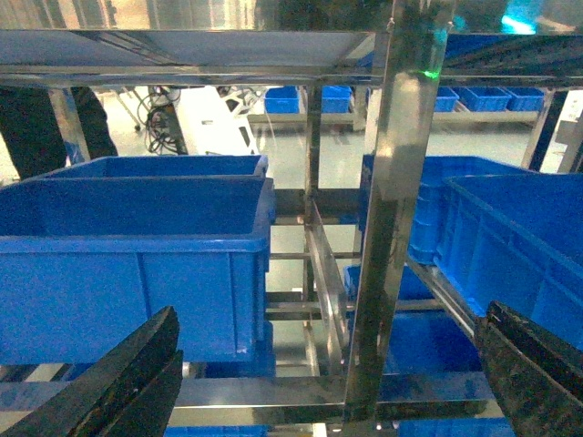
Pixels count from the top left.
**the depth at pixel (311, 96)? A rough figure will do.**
95 centimetres

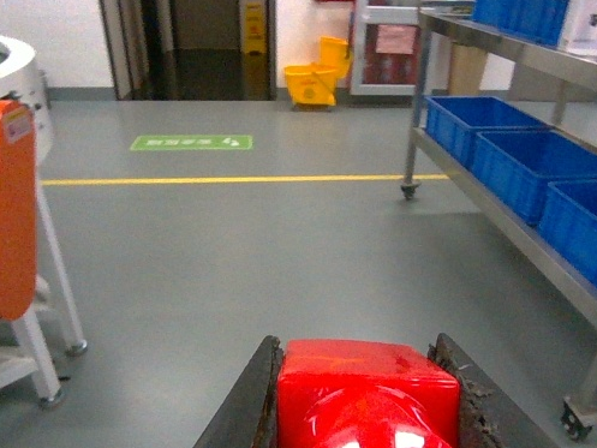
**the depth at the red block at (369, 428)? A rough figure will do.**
7 centimetres

